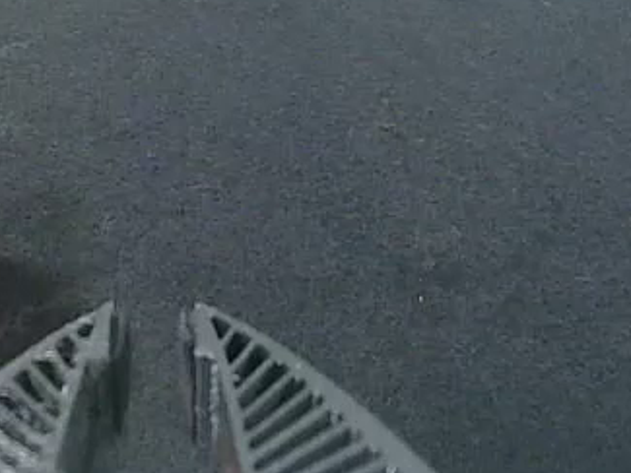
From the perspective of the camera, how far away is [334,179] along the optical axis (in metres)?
0.28

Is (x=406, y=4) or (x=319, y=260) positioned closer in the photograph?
(x=319, y=260)

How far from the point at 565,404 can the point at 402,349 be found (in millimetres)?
42

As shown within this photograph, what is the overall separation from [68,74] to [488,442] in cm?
19.5

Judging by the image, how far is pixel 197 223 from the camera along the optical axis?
0.899 feet

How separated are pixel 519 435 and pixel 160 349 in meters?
0.10

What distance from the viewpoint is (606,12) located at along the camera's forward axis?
0.34 metres

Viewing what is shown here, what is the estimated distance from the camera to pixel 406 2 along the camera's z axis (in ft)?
1.12

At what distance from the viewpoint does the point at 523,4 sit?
339 millimetres

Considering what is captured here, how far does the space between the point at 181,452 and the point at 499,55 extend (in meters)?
0.18

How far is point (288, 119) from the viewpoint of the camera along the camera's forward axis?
302 millimetres

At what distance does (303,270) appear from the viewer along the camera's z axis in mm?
264

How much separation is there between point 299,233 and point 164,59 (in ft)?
0.32

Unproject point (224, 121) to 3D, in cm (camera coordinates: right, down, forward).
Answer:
(-3.1, -4.0, 30.2)

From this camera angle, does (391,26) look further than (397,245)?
Yes

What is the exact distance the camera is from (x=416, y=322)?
25.3 centimetres

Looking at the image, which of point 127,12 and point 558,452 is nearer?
point 558,452

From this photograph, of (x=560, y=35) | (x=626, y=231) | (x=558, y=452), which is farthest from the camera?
(x=560, y=35)

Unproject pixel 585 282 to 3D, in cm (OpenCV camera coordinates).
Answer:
(7.5, 1.2, 26.2)

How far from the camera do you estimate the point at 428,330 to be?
0.25 meters

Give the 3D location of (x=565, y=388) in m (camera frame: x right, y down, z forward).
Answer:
(0.064, 0.039, 0.241)

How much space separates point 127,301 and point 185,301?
0.02 metres

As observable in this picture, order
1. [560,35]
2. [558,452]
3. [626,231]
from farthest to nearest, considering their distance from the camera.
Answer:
1. [560,35]
2. [626,231]
3. [558,452]
